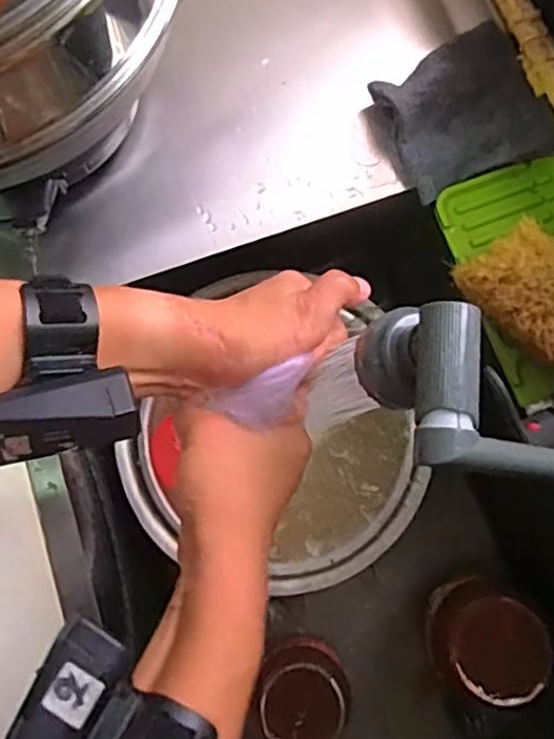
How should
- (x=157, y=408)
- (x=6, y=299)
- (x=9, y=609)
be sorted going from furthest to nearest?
(x=157, y=408)
(x=9, y=609)
(x=6, y=299)

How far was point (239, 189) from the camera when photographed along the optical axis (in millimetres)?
583

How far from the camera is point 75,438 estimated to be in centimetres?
33.1

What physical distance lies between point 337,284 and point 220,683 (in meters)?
0.22

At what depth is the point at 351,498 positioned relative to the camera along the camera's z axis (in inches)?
25.22

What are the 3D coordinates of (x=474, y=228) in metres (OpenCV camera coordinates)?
(0.164, -0.118, 0.566)

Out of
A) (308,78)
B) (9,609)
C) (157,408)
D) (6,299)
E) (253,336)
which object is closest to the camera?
(6,299)

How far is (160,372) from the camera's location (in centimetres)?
39.1

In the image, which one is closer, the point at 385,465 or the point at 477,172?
the point at 477,172

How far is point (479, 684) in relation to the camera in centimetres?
57.0

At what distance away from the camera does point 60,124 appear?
0.40 meters

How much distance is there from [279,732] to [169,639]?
297mm

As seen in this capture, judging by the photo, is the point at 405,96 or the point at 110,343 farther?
the point at 405,96

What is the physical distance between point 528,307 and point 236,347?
0.736 feet

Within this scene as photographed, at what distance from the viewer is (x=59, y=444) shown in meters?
0.33

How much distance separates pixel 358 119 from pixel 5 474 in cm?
41.6

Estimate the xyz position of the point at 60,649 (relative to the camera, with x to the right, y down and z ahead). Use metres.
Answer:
(-0.099, 0.126, 0.332)

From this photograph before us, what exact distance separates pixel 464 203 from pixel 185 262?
237mm

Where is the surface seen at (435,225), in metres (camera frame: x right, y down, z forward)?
(0.135, -0.124, 0.580)

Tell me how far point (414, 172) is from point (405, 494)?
0.29m

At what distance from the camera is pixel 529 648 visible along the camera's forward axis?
56.5cm

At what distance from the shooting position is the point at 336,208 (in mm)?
575

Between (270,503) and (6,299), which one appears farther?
(270,503)
